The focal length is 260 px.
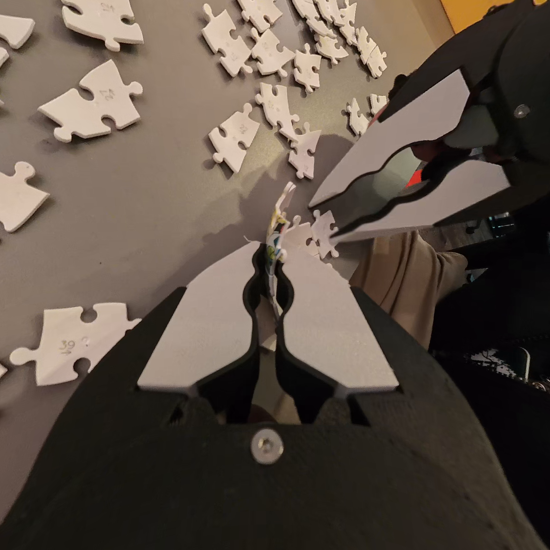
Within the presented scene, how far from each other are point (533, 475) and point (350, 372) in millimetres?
226

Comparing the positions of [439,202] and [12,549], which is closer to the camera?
[12,549]

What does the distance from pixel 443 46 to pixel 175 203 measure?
153 millimetres

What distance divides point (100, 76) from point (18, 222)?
72 mm

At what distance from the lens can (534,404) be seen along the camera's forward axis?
20.3 centimetres

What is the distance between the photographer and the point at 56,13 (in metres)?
0.10

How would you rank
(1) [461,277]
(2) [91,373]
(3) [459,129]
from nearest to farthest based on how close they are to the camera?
(2) [91,373] < (3) [459,129] < (1) [461,277]

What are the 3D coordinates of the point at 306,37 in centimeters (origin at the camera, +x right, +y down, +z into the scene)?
(2.5, -18.9, 20.1)

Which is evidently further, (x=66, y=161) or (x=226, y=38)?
(x=226, y=38)

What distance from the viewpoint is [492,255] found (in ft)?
1.32

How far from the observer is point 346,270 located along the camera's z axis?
0.21 meters

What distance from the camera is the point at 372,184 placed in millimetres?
243

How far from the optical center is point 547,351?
0.22 metres

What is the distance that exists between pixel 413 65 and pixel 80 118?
15.26 inches

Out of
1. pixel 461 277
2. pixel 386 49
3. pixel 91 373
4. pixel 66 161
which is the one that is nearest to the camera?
pixel 91 373

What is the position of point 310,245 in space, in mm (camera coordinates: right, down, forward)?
(24, -21, 183)

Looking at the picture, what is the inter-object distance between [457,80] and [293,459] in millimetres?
177

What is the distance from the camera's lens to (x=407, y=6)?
0.33m

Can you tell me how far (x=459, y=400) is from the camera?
0.205 feet

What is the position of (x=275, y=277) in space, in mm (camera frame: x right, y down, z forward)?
(0, 1, 120)

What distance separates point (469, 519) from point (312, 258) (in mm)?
82

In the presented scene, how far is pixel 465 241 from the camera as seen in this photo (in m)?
2.33

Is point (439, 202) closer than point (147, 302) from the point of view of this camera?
No
